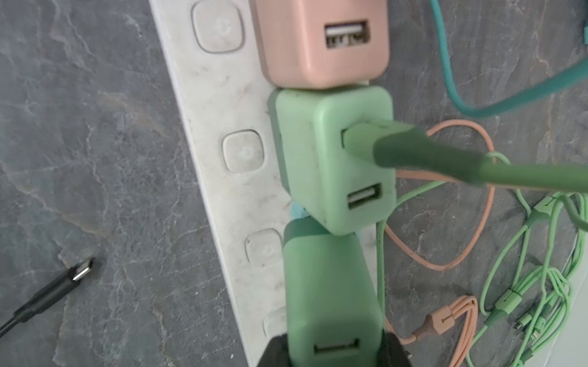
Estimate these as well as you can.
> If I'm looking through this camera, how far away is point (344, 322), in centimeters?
Somewhere near 7.8 centimeters.
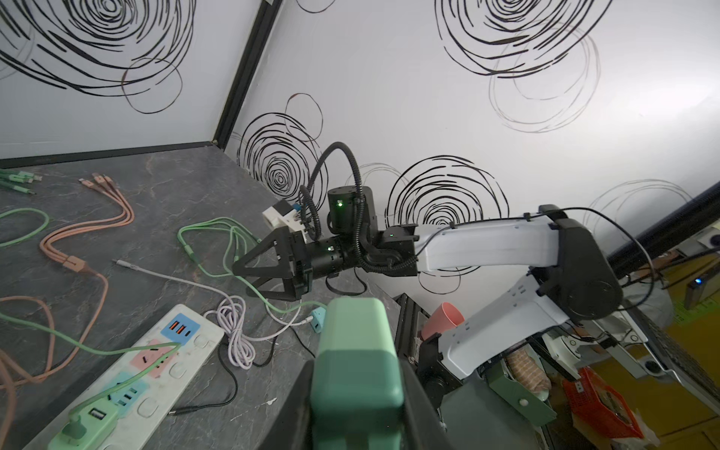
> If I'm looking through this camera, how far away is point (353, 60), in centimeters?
Somewhere near 62.5 centimeters.
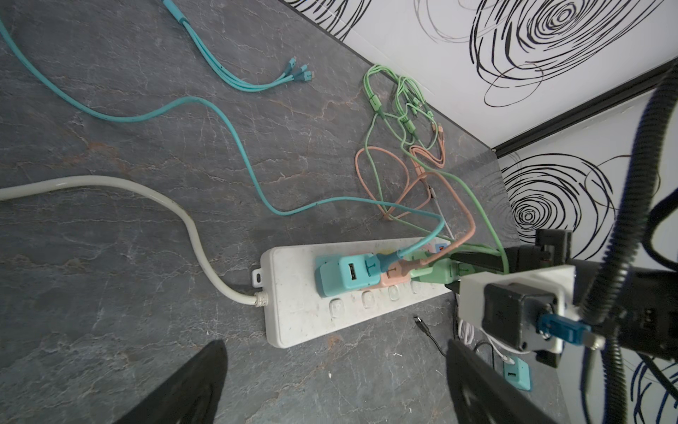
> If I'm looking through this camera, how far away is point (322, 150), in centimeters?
Somewhere near 31.5 centimeters.
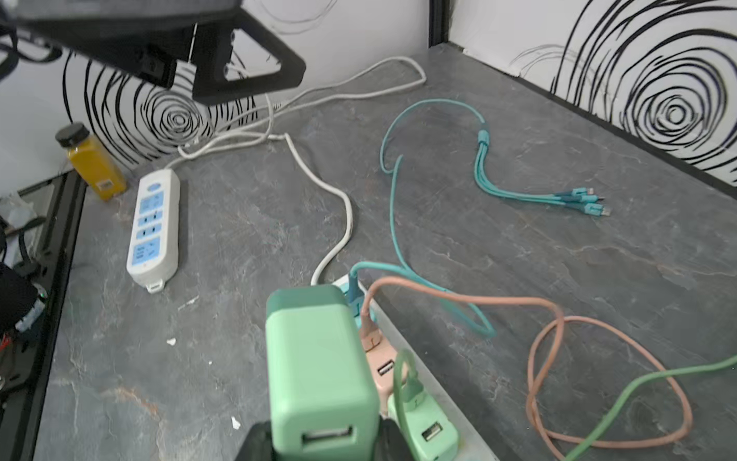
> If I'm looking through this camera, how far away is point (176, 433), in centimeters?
Somewhere near 28.1 centimeters.
